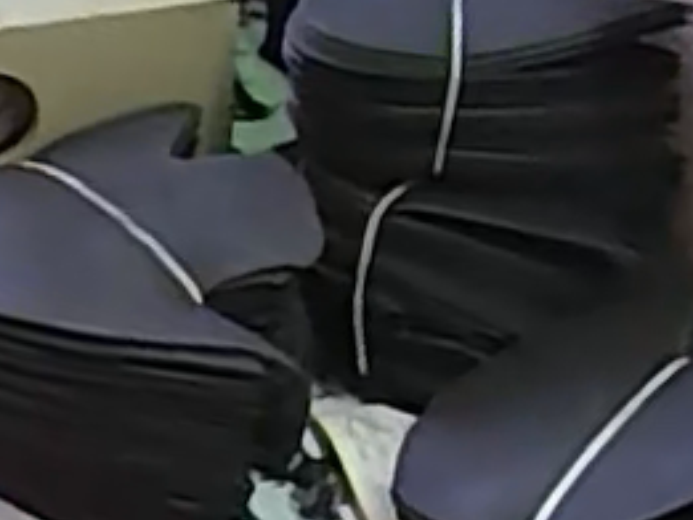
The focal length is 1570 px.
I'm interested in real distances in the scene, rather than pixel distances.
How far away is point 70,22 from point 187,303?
0.619 feet

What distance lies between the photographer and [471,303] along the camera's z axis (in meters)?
0.74

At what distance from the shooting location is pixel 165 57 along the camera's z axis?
0.80 m

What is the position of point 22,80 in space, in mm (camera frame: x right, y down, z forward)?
(-166, -92, 795)

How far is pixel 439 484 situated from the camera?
0.65m

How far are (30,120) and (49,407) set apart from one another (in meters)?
0.22

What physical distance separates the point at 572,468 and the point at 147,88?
1.005 feet

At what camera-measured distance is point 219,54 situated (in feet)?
2.67

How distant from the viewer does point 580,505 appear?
0.61 meters

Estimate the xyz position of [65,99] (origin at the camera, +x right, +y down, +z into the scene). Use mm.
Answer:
(-147, -84, 811)

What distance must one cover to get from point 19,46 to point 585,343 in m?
0.31

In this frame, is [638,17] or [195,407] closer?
[195,407]

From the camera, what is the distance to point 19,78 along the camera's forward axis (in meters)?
0.79

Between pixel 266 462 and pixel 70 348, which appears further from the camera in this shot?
pixel 266 462

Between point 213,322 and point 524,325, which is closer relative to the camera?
point 213,322

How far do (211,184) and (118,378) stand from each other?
5.09 inches

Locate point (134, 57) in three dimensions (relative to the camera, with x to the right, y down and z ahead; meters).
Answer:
(-0.109, -0.104, 0.799)

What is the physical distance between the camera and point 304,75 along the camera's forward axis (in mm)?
767

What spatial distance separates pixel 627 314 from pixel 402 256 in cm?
10.8

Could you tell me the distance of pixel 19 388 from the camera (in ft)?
2.18

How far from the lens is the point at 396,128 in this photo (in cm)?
73.8
